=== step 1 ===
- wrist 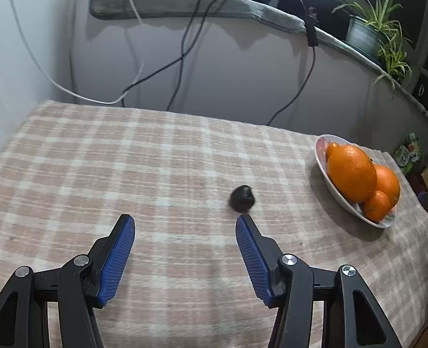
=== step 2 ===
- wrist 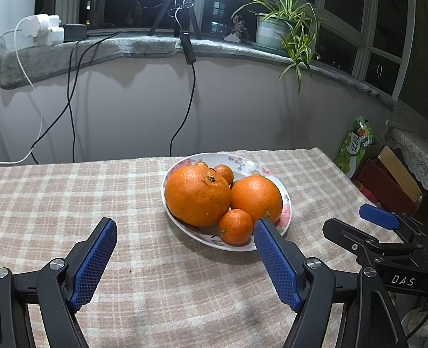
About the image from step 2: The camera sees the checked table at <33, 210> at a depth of 21.5 centimeters.
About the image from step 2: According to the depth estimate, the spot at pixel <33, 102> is 33.9 centimeters from the camera.
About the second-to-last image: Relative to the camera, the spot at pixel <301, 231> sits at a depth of 21.3 centimeters.
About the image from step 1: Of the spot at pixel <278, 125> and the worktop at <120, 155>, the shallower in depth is the worktop at <120, 155>.
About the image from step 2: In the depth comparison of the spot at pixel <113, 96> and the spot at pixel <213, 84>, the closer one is the spot at pixel <113, 96>.
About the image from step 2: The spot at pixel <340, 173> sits 44.4 centimeters from the camera.
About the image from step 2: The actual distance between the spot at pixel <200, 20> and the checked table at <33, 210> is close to 120.6 centimeters.
